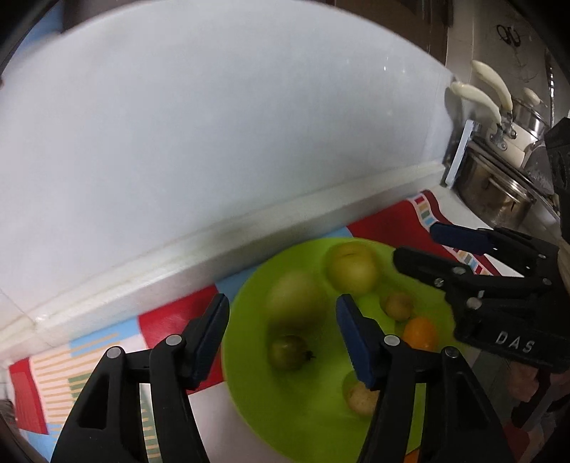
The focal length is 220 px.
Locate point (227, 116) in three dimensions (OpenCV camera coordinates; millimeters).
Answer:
(-37, -84, 127)

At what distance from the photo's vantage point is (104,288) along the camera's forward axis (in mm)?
145

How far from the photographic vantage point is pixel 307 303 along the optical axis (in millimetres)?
171

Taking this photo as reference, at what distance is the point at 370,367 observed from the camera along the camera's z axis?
65 mm

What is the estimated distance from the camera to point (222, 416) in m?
0.123

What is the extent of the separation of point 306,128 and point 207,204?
0.102 metres

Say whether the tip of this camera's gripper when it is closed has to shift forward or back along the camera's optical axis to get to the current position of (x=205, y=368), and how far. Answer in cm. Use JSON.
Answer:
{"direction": "back", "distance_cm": 5.9}

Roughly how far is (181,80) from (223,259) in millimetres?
148

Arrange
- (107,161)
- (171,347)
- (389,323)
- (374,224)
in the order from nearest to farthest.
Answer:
1. (171,347)
2. (107,161)
3. (389,323)
4. (374,224)

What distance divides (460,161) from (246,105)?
43.5 cm

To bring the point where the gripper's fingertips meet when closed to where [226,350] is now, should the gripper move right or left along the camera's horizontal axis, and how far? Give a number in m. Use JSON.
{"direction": "left", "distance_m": 0.042}

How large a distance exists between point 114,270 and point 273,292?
144 mm

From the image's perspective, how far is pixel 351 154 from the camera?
21.3 centimetres

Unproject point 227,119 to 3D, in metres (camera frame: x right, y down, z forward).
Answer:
(-0.037, -0.083, 0.128)

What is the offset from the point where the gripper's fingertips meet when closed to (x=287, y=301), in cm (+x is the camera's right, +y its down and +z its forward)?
(0.4, 1.4, 4.4)

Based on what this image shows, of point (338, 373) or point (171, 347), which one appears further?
point (338, 373)

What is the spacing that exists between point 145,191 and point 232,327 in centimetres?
12.1

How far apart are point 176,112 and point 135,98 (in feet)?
0.097

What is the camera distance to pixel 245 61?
0.342 feet

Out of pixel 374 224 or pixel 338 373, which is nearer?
pixel 338 373

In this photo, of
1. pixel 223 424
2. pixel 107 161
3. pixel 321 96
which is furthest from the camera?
pixel 321 96

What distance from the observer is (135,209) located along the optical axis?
0.132 metres

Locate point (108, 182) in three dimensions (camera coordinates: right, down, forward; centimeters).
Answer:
(-11.5, -3.9, 10.8)

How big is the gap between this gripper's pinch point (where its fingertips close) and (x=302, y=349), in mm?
46

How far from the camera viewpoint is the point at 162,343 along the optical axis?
70mm

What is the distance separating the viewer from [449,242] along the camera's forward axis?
139 millimetres

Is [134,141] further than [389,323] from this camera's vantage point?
No
